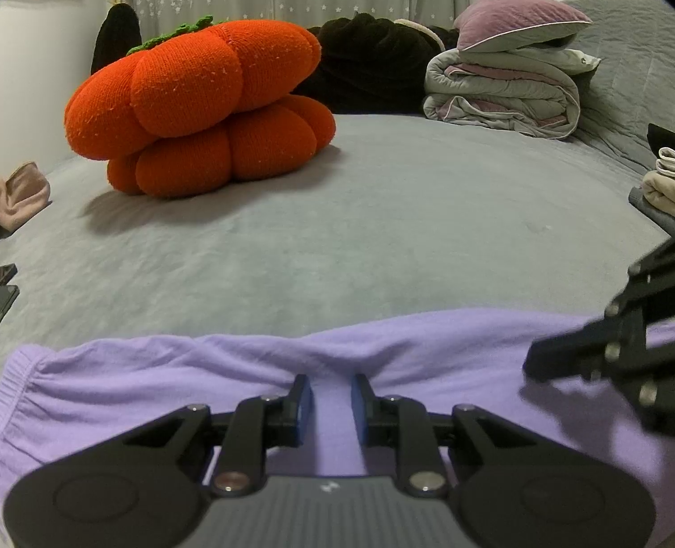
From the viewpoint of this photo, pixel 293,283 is 232 millimeters away.
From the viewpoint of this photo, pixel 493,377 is 151 millimeters away.
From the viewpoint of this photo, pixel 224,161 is 385 millimeters away.
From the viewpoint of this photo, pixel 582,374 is 101 millimeters away.
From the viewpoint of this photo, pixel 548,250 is 271 millimeters away.
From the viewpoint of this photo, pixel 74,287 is 235 millimeters away.
